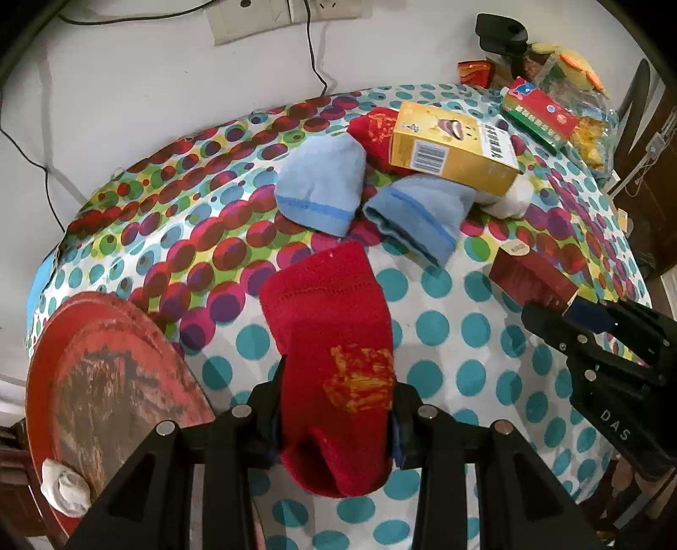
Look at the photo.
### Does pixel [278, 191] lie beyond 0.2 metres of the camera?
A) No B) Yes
A

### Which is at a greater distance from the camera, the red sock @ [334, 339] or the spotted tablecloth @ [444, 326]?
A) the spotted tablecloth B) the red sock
A

